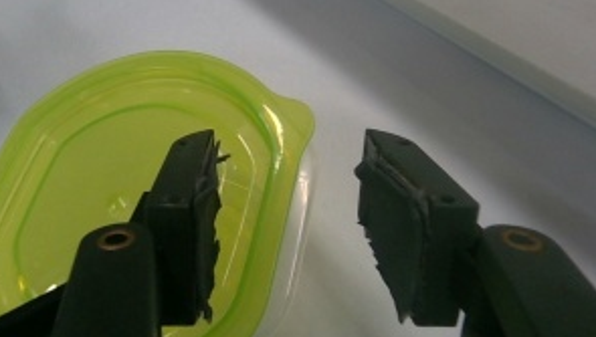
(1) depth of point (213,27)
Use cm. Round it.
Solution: 23 centimeters
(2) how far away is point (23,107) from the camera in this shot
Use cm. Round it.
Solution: 23 centimeters
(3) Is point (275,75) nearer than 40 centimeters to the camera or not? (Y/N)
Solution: Y
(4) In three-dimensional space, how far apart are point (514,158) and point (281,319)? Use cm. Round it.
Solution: 10 centimeters
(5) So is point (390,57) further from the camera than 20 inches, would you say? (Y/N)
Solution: N
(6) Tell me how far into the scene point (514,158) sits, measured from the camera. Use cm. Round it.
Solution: 17 centimeters
